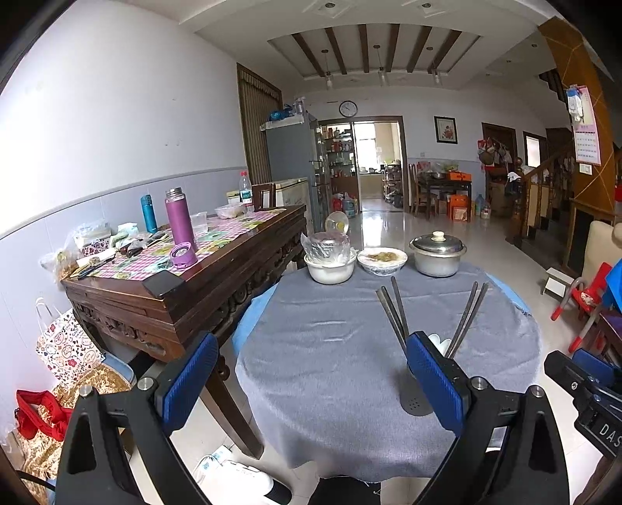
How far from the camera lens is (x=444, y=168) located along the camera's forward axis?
3.97 m

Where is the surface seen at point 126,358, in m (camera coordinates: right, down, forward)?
(-1.160, 0.581, 1.087)

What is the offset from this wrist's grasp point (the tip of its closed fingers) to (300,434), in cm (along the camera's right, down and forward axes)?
(-1.7, 25.0, 20.1)

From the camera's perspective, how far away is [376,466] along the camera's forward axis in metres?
0.26

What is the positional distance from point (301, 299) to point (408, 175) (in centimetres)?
459.6

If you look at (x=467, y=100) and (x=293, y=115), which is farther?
(x=467, y=100)

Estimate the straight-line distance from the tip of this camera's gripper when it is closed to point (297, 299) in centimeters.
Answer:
61.5

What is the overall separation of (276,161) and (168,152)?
187.7 centimetres

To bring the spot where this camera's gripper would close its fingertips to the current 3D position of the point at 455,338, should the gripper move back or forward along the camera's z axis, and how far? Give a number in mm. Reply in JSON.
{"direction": "forward", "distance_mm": 172}

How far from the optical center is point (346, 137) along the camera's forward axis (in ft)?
14.38

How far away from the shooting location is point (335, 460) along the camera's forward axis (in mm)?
287

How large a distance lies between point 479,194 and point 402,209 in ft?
5.98

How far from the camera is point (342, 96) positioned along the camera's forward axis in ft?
12.97

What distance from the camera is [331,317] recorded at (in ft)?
2.09

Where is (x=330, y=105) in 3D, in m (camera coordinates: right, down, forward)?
(0.407, -3.325, 4.114)

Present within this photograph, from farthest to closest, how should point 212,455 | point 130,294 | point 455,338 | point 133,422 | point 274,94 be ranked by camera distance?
point 274,94 > point 212,455 > point 130,294 > point 455,338 > point 133,422

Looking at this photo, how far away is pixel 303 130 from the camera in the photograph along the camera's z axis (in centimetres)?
282.0

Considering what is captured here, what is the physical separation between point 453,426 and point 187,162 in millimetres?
2114

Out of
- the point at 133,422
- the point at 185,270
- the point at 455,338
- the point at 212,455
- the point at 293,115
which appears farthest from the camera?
the point at 293,115

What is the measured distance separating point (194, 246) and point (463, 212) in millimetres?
4465

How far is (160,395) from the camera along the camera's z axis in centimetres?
6.5

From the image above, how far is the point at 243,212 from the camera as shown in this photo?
1193 mm

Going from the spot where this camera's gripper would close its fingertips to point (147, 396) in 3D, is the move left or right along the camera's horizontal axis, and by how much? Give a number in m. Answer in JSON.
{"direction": "left", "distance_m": 0.059}

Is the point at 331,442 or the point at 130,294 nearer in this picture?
the point at 331,442

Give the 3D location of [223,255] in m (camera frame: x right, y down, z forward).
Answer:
(-0.224, -0.028, 0.588)

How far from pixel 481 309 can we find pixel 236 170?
2566 mm

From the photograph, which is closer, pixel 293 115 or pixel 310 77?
pixel 293 115
